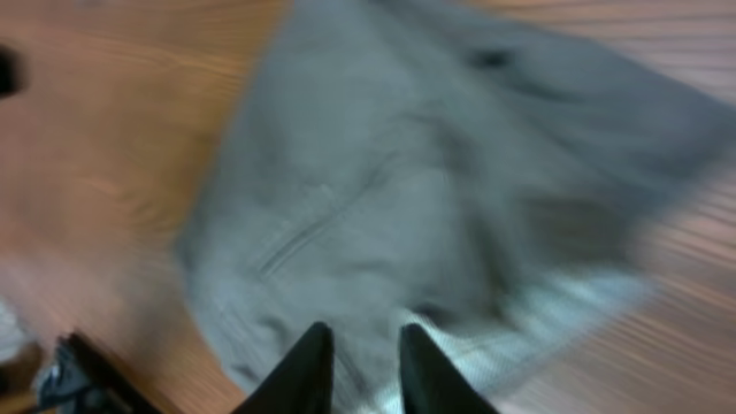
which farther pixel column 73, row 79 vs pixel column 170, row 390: pixel column 73, row 79
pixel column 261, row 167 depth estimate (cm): 32.0
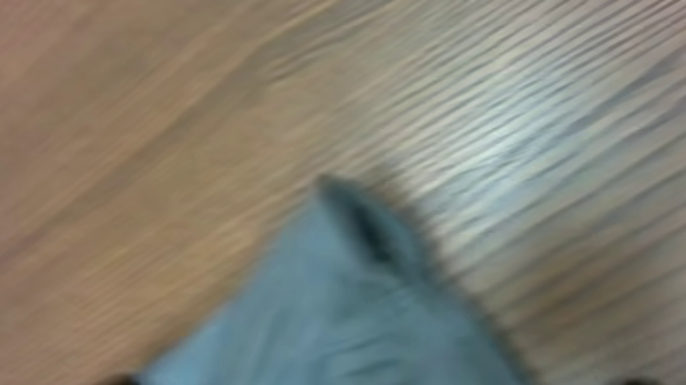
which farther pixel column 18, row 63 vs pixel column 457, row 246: pixel column 18, row 63
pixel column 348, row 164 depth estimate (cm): 24.2
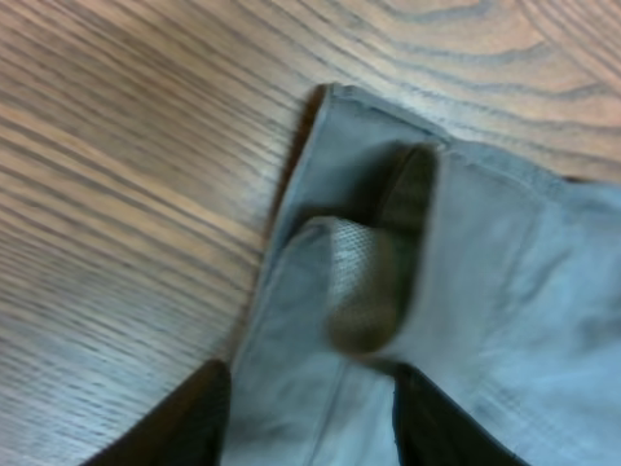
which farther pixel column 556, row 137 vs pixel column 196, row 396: pixel column 556, row 137
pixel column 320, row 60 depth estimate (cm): 15.7
